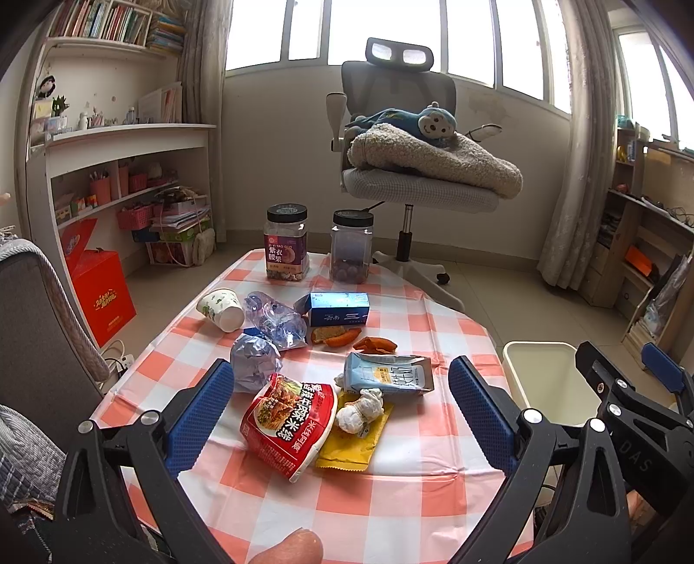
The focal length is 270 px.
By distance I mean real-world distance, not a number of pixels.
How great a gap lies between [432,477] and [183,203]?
1.44 metres

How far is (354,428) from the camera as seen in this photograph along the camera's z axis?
278 millimetres

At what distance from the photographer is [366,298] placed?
485 millimetres

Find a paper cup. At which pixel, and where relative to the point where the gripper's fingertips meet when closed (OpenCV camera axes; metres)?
[220,308], offset (-0.215, 0.003, 0.310)

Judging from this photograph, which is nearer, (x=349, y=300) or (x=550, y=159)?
(x=349, y=300)

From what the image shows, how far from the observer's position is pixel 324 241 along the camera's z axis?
1.54 m

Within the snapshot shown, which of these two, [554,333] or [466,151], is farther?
[554,333]

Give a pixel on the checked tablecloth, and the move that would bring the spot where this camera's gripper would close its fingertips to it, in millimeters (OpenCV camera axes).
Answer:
(391, 499), offset (53, 193, 86)

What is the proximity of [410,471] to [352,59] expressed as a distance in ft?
5.41

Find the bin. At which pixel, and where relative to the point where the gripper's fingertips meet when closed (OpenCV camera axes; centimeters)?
(547, 382), offset (48.9, 19.1, 33.5)

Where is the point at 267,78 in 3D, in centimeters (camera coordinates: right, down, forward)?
(-41.0, -115.9, 110.9)

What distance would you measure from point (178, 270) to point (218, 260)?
237 millimetres

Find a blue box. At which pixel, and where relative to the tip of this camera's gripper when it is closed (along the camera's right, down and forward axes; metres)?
(338,308), offset (-0.004, 0.002, 0.332)

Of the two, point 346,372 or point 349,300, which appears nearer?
point 346,372

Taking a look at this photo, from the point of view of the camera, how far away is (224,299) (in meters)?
0.46

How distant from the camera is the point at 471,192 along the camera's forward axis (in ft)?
2.16

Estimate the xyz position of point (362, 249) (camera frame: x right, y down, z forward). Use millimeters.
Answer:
(48, -87, 609)

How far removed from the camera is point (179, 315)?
48.4 centimetres

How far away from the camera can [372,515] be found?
0.657 ft

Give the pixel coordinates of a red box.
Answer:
[102, 295]

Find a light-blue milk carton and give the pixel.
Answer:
(391, 375)

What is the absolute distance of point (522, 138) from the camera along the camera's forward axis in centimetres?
110.1

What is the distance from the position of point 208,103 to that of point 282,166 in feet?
1.95
